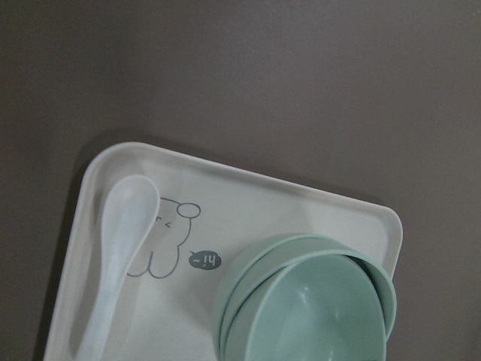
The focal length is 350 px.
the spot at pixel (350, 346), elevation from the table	2.2 inches
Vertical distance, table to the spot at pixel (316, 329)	1.4 inches
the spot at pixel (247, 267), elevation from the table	1.9 inches
